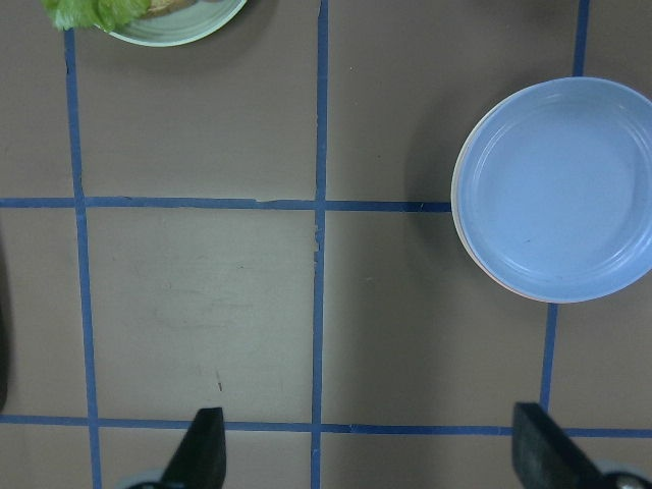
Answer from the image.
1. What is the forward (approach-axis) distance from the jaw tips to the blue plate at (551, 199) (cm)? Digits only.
31
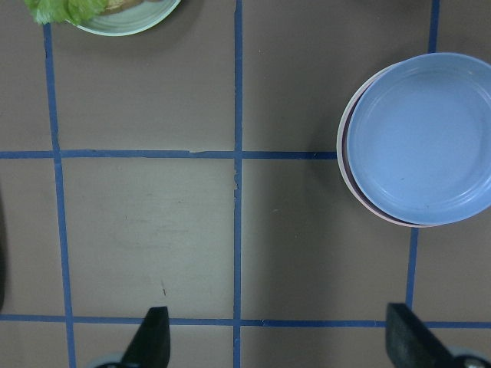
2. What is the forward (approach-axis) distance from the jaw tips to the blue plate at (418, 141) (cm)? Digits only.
31
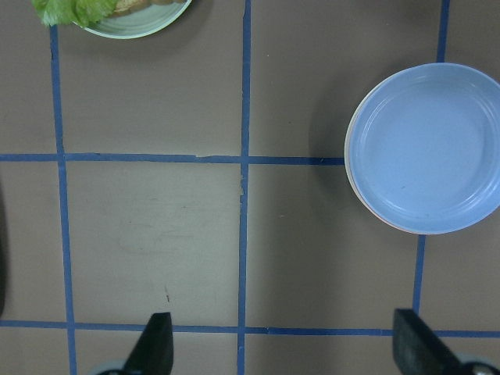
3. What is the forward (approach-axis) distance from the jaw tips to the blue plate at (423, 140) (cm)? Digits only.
31
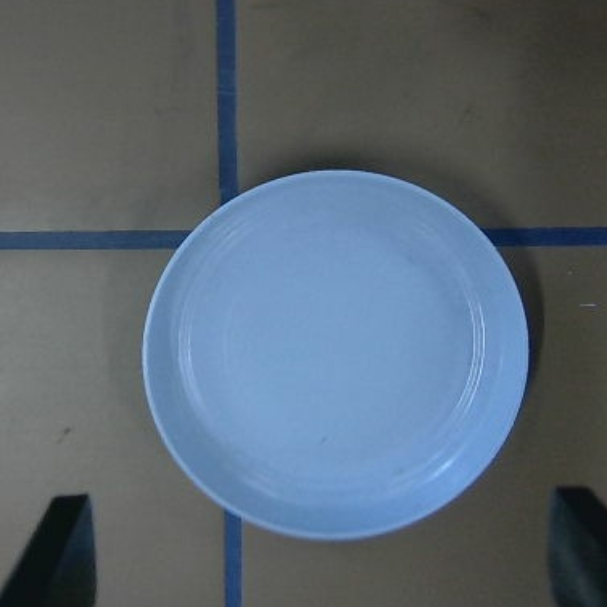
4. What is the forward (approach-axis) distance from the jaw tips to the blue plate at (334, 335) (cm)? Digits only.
25
